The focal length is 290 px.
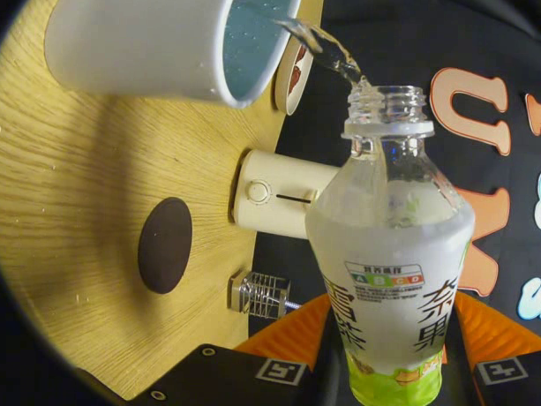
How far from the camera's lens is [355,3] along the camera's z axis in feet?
2.101

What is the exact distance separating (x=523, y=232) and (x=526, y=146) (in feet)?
0.998

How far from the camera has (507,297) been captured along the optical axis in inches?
22.43

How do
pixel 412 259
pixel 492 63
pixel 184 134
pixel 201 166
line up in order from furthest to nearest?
pixel 492 63, pixel 201 166, pixel 184 134, pixel 412 259

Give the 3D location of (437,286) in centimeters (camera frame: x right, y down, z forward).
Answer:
(4.8, 3.1, 7.5)

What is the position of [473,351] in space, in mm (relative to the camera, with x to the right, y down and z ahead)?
(60, 63, 69)

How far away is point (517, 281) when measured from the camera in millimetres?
570

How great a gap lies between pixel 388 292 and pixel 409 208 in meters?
0.030

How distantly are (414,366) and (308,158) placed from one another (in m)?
0.576

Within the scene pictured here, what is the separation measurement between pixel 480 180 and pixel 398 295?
2.288 ft

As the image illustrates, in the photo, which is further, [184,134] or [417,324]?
[184,134]

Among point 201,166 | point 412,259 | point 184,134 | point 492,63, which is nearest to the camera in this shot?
point 412,259

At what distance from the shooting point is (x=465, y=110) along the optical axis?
0.597 metres

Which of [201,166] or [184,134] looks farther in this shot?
[201,166]

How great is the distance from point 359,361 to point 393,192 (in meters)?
0.094

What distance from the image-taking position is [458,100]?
60.1 centimetres

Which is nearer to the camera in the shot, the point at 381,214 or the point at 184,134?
the point at 381,214

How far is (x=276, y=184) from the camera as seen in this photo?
0.349 m

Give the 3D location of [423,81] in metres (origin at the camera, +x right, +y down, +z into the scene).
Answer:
(0.380, -0.372, 0.619)

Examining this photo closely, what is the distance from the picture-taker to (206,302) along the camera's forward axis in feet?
1.058

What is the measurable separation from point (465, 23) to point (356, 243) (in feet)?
3.339

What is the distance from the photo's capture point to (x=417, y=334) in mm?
87

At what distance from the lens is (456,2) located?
1.907 ft
